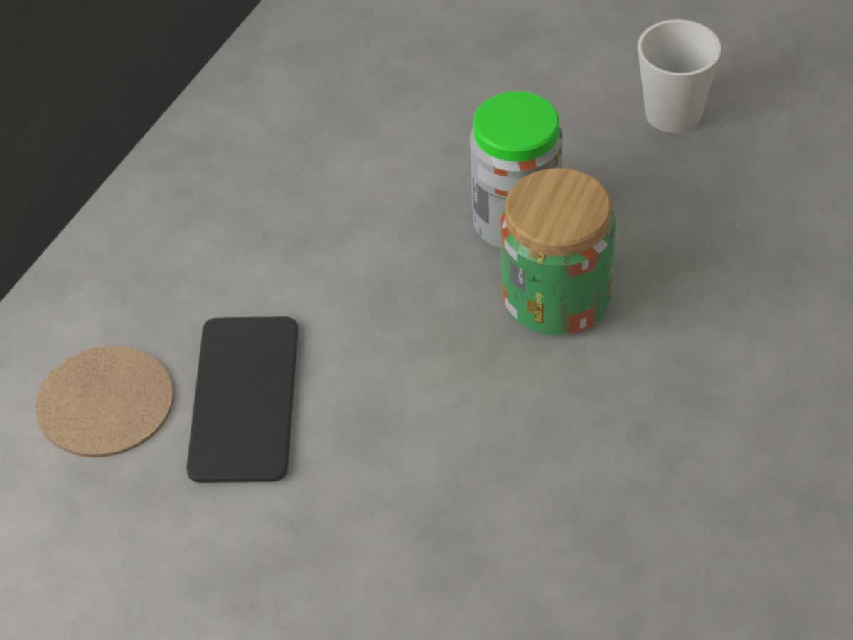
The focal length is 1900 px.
(1) Quick one: depth of the phone @ (243,400)? (Unit: centimetres)
Solution: around 143 cm
(2) Quick one: depth of the jar @ (509,153)? (Unit: centimetres)
Solution: around 144 cm
(3) Quick one: depth of the cup @ (677,72)? (Unit: centimetres)
Solution: around 155 cm
(4) Quick one: depth of the spot at pixel (153,375)? (Unit: centimetres)
Solution: around 146 cm
(5) Quick one: depth of the spot at pixel (527,108)? (Unit: centimetres)
Solution: around 147 cm
(6) Quick one: depth of the spot at pixel (587,294)? (Unit: centimetres)
Solution: around 144 cm
(7) Let me know the depth of the spot at pixel (255,452). (Unit: centimetres)
Solution: around 140 cm
(8) Give me the direct distance from the phone @ (243,400) to the jar @ (509,153). (Unit: centimetres)
Solution: around 28 cm
